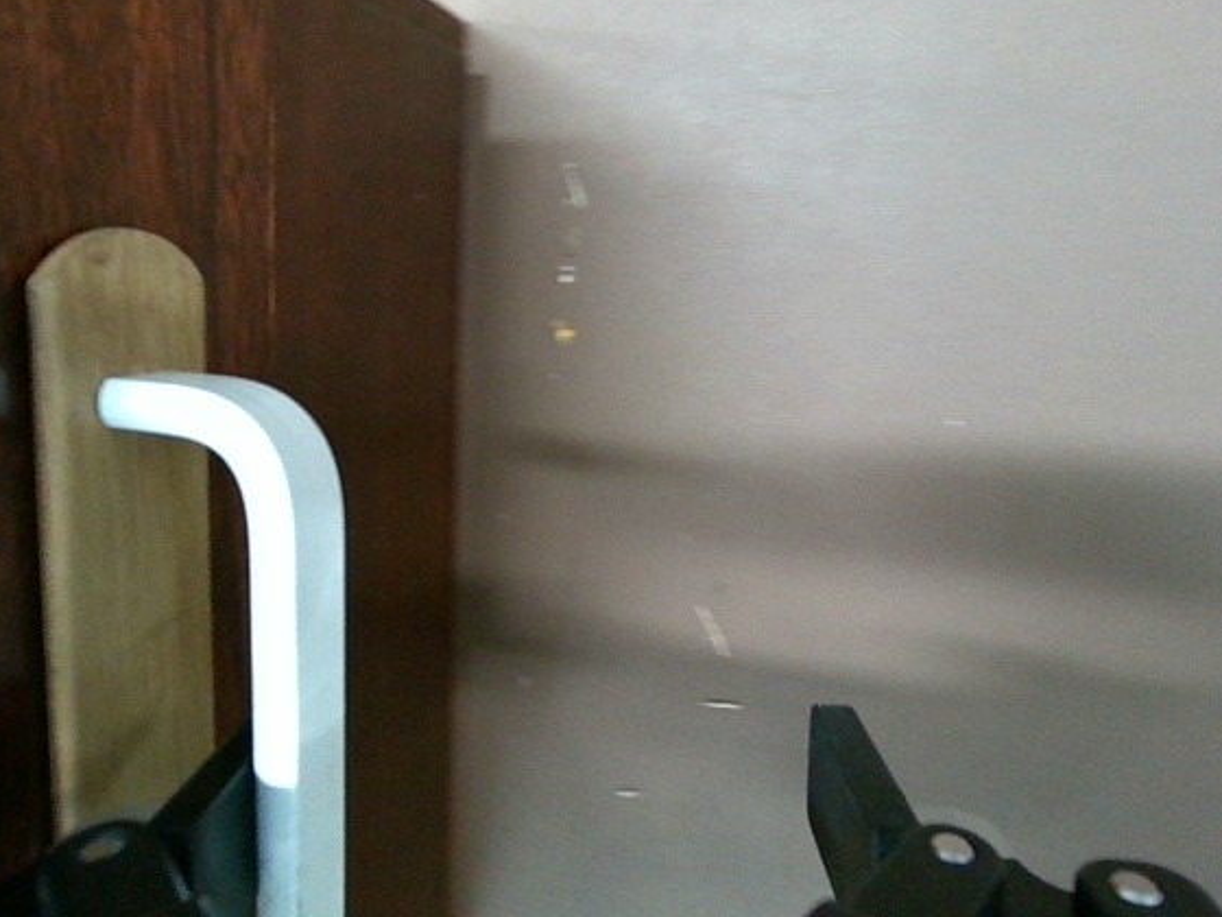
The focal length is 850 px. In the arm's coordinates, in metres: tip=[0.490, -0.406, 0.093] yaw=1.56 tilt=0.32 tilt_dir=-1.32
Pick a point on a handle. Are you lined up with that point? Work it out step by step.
Handle: at (286, 612)
Spot straight below the gripper: (684, 550)
Offset right in the picture ≈ -0.020 m
Offset up in the picture ≈ 0.041 m (measured parallel to the ground, though from here the point appears below the landing spot)
Picture right, in the arm's axes = (cos(yaw), sin(yaw)) = (cos(1.56), sin(1.56)) = (0.011, 1.000)
Picture up, in the arm's axes = (-sin(yaw), cos(yaw)) = (-1.000, 0.011)
Move = offset right · picture right + offset up · picture up = -0.020 · (0.011, 1.000) + 0.041 · (-1.000, 0.011) = (-0.041, -0.020) m
Goal = tip + move = (0.490, -0.406) + (-0.041, -0.020) = (0.449, -0.426) m
Length of the move = √((-0.041)² + (-0.020)²) = 0.046 m
Lined up (within 0.02 m)? 0.046 ≥ 0.02, so no
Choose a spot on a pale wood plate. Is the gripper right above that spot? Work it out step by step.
Pale wood plate: at (118, 525)
Spot straight below the gripper: (684, 550)
Offset right in the picture ≈ -0.059 m
Offset up in the picture ≈ 0.047 m
Picture right, in the arm's axes = (cos(yaw), sin(yaw)) = (cos(1.56), sin(1.56)) = (0.011, 1.000)
Picture up, in the arm's axes = (-sin(yaw), cos(yaw)) = (-1.000, 0.011)
Move = offset right · picture right + offset up · picture up = -0.059 · (0.011, 1.000) + 0.047 · (-1.000, 0.011) = (-0.048, -0.058) m
Goal = tip + move = (0.490, -0.406) + (-0.048, -0.058) = (0.442, -0.464) m
Length of the move = √((-0.048)² + (-0.058)²) = 0.075 m
Lined up (within 0.02 m)? 0.075 ≥ 0.02, so no
